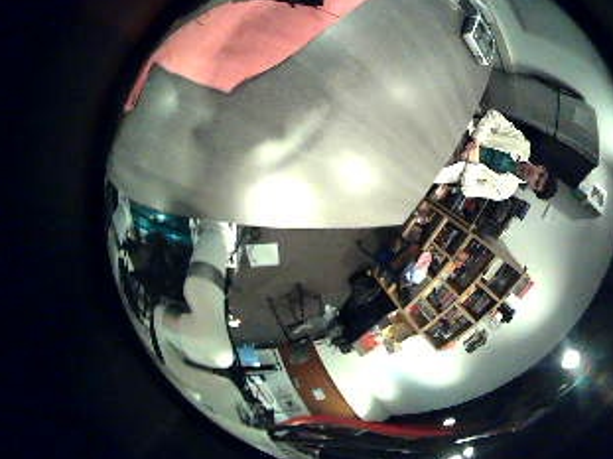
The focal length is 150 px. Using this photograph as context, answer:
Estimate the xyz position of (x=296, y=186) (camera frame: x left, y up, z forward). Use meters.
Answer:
(0.022, 0.082, 0.291)

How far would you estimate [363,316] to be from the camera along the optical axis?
2.19 meters

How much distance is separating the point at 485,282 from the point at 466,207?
97.4 centimetres

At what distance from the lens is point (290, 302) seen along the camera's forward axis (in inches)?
86.11

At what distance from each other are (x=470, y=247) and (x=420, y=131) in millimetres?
1824

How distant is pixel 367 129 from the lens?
23.1cm

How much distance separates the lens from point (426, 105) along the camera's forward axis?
0.618ft

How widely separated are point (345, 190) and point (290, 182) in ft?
0.40

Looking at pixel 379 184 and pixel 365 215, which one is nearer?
pixel 379 184

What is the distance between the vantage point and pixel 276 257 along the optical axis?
5.074ft

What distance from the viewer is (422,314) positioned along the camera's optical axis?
162.4 cm

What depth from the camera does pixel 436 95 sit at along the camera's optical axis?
166 millimetres

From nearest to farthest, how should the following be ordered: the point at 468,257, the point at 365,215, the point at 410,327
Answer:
the point at 365,215, the point at 468,257, the point at 410,327

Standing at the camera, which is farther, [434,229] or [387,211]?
[434,229]

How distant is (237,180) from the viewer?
0.26m

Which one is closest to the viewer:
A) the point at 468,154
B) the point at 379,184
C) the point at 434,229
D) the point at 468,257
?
the point at 379,184

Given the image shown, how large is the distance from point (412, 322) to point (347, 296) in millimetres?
1217

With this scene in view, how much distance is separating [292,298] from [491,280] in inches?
99.92

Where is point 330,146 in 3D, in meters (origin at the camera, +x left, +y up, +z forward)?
(-0.035, 0.152, 0.249)

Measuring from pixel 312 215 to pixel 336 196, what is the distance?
0.228ft

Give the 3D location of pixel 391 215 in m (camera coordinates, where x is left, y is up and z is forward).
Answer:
(-0.256, 0.037, 0.403)

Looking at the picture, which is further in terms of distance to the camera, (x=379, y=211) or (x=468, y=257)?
(x=468, y=257)

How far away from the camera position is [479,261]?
90.6cm
